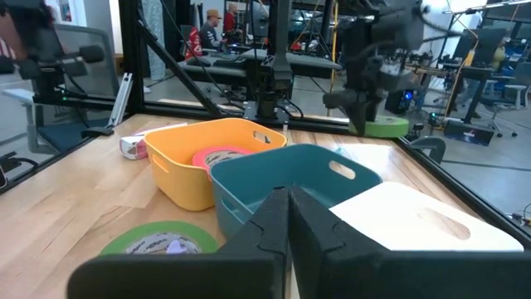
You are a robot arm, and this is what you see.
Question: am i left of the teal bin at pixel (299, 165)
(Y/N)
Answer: Y

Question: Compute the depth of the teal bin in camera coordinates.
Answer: About 441 millimeters.

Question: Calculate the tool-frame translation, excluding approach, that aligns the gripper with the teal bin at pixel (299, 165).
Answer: Right 49 millimeters; down 122 millimeters.

